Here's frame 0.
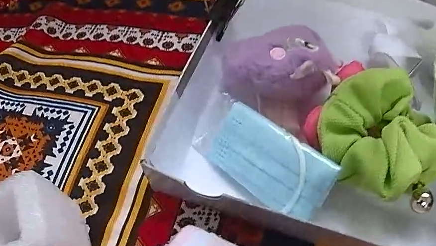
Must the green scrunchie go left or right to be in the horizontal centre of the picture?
left
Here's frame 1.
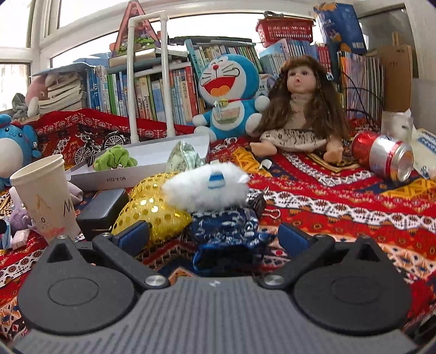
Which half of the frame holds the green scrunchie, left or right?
left
